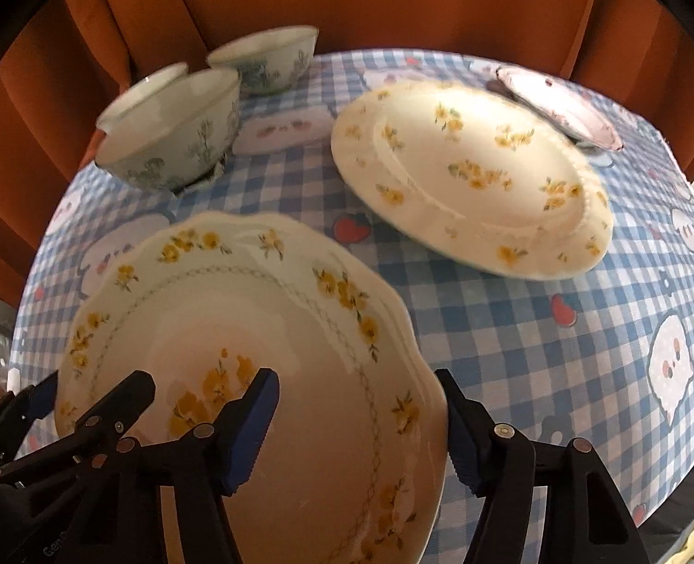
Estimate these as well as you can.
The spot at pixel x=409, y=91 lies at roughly 0.195 m from the camera.
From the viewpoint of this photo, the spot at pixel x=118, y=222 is 0.200 m away.
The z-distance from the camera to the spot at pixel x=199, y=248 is 0.134 m.
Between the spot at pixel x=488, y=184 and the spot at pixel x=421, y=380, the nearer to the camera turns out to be the spot at pixel x=421, y=380.
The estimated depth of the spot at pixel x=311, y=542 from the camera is 0.084 m.
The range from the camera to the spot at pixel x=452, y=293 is 0.148 m.
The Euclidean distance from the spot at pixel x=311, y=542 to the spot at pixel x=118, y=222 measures 0.286 m.
